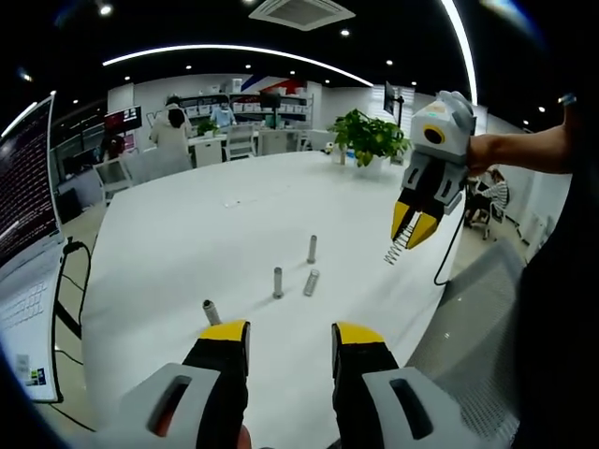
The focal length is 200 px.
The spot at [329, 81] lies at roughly 558.9 cm from the camera.
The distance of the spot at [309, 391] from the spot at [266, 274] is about 21.4 cm.
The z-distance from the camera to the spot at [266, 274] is 34.8 cm.
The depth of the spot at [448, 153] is 17.0 cm.
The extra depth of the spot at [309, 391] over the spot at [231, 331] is 9.0 cm.
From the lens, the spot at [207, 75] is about 389.2 cm away.
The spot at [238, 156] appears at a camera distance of 285.9 cm.
